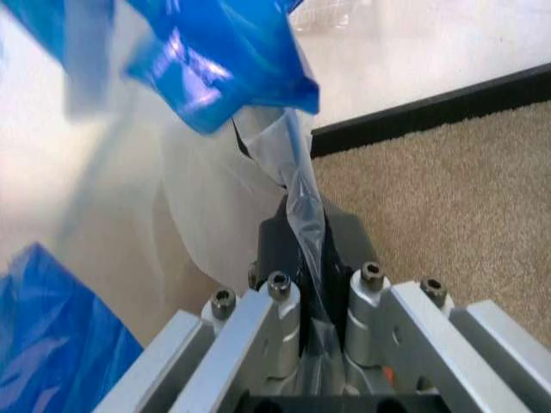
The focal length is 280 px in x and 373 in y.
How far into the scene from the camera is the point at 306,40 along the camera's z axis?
1.283ft

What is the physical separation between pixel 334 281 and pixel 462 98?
1.501 feet

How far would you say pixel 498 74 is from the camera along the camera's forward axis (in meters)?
0.41

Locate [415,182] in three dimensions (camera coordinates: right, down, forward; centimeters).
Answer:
(22.9, -3.0, 44.7)

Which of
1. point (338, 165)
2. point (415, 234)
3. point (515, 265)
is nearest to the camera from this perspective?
point (515, 265)

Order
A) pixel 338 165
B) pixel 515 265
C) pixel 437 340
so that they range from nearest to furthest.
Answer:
pixel 437 340, pixel 515 265, pixel 338 165

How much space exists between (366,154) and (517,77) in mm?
225

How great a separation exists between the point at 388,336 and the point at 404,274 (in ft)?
1.14

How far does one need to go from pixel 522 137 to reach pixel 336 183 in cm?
27.4

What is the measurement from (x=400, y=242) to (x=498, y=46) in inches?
9.43

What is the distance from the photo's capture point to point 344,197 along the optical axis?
0.48m

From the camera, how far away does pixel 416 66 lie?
0.41m

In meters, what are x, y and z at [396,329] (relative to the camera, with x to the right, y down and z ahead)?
(0.034, 0.025, 0.077)

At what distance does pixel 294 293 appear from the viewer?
8.8cm

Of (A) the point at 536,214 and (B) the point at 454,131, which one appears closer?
(A) the point at 536,214

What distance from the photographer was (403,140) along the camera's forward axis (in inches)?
19.07

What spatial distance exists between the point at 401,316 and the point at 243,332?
0.136ft

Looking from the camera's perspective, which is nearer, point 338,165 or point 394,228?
point 394,228

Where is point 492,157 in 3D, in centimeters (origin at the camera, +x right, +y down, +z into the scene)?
(33.0, -5.6, 41.5)

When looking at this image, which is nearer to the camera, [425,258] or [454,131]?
[425,258]

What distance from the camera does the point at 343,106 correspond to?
0.46 m

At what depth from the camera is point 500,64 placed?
39.8cm

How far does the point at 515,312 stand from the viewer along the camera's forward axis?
0.32 meters
